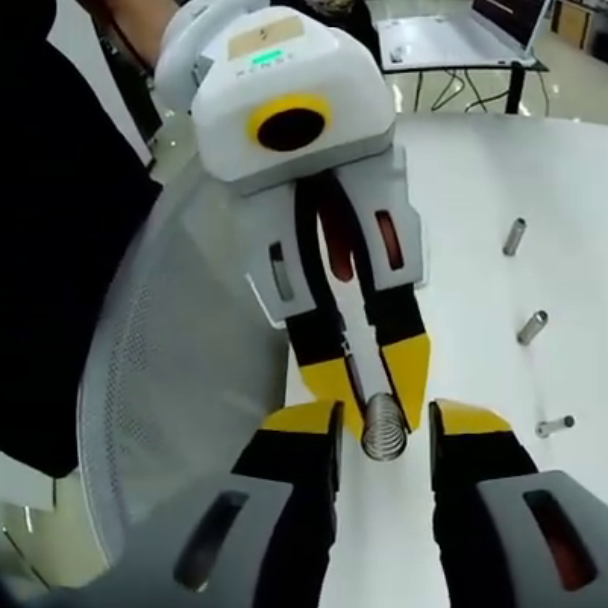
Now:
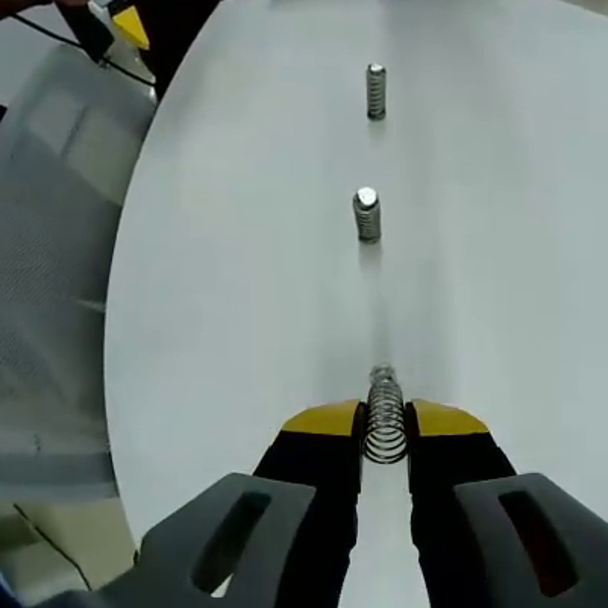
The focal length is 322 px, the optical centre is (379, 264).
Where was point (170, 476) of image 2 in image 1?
[365, 539]
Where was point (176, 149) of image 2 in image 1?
hidden
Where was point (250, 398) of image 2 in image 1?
hidden
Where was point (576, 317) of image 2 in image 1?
out of view
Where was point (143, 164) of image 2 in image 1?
hidden
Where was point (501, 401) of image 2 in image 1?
out of view
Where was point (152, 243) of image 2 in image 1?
hidden
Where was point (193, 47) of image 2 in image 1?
hidden
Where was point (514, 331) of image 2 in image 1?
out of view
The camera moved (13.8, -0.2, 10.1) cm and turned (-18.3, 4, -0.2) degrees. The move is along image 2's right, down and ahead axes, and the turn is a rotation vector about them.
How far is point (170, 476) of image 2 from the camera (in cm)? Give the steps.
Same point in image 1: (365, 539)
Lens distortion: too large to triangulate
Estimated depth ≈ 17.5 cm
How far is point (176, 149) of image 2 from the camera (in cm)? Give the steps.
Same point in image 1: hidden, so can't triangulate
Estimated depth ≈ 26.2 cm
